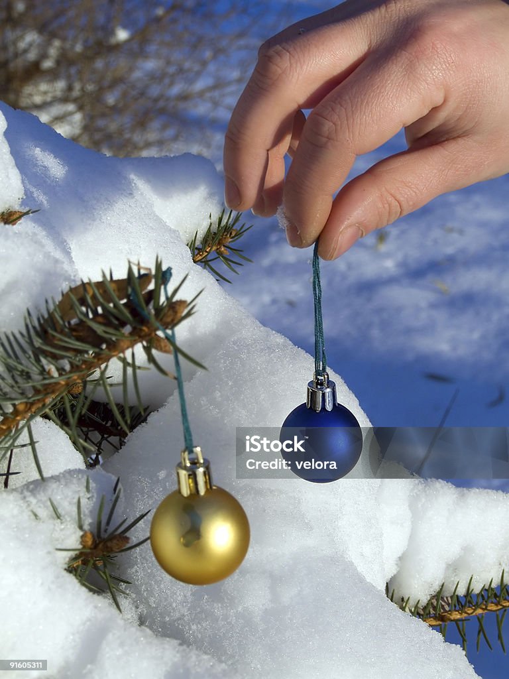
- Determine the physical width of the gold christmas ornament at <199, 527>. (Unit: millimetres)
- 30 millimetres
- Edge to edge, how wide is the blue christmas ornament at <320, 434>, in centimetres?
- 3.0 centimetres
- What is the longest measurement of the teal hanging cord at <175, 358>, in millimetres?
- 54 millimetres
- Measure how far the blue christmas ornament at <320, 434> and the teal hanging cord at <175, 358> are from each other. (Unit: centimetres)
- 10.3 centimetres
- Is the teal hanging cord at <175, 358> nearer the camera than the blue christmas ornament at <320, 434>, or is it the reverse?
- The teal hanging cord
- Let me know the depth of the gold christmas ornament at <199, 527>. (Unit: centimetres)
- 30.5 centimetres
